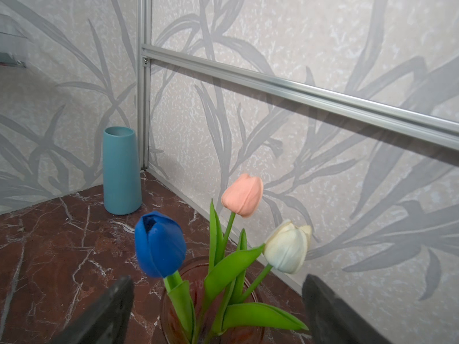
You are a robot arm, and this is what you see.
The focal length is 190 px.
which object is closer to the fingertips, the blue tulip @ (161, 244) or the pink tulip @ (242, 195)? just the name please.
blue tulip

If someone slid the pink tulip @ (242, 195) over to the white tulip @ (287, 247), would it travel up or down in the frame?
down

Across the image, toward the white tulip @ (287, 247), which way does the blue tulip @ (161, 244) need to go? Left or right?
right

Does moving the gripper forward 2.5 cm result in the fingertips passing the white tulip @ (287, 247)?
No

